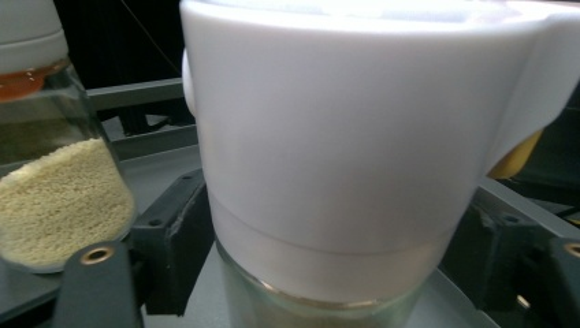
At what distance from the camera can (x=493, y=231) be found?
71 mm

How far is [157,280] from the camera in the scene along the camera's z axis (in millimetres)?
73

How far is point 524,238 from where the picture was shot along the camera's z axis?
0.07 meters
